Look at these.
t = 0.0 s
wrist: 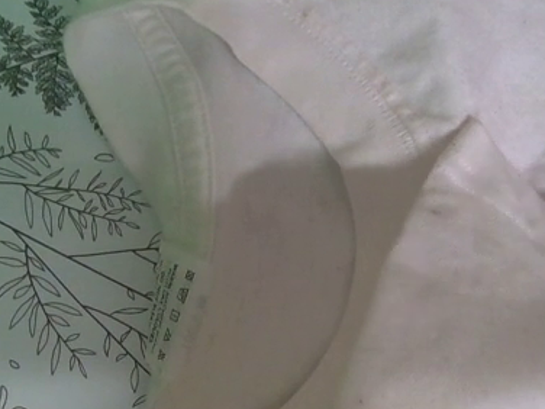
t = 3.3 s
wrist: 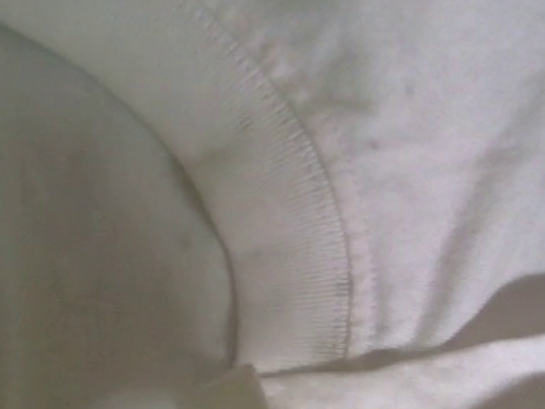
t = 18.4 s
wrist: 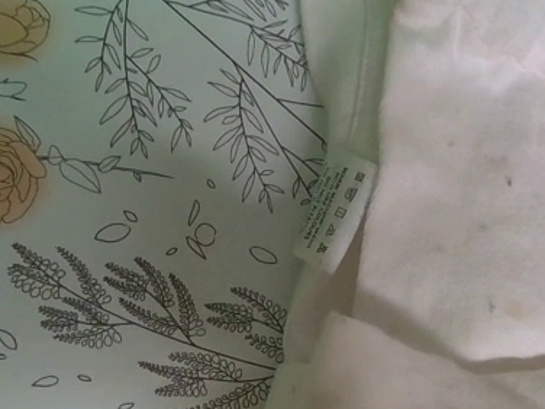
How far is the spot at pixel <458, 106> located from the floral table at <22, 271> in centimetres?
about 12.5 centimeters
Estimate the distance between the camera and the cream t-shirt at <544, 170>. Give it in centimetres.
about 16.3 centimeters
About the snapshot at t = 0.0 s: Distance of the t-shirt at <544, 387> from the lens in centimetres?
about 11.9 centimeters
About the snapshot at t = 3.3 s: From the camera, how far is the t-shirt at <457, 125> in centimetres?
about 12.4 centimeters
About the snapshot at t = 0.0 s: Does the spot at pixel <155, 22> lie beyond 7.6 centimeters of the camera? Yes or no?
yes
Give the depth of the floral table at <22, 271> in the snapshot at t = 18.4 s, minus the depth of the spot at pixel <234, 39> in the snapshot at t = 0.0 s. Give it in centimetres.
-2.5 centimeters
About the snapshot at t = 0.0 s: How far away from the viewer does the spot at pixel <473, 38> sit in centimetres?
about 18.1 centimeters
